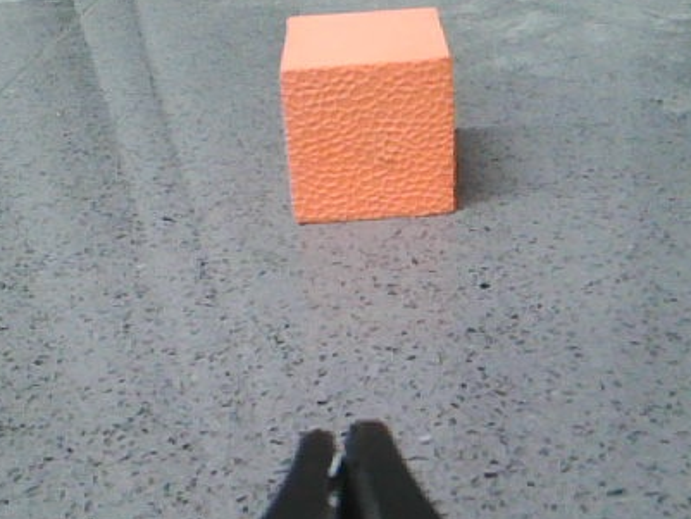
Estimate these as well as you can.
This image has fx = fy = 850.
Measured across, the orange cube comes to 0.059 metres.
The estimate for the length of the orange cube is 0.082 metres.
